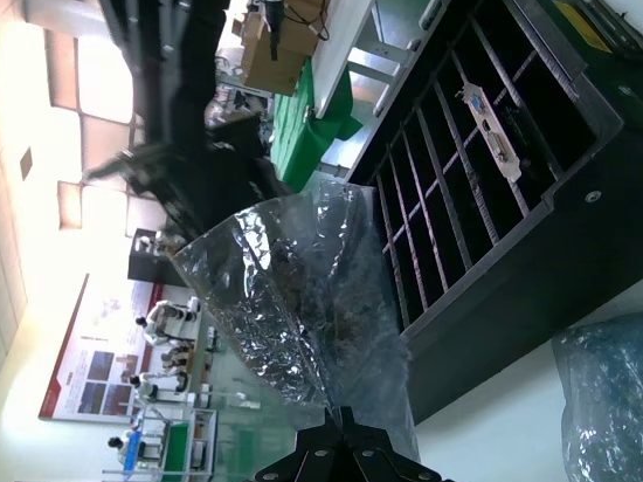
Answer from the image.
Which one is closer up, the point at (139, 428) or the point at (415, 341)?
The point at (415, 341)
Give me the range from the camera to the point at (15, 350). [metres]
~7.07 metres
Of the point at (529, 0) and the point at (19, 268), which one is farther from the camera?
The point at (19, 268)
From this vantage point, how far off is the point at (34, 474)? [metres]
~6.22 metres
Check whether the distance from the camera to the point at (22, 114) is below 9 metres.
Yes
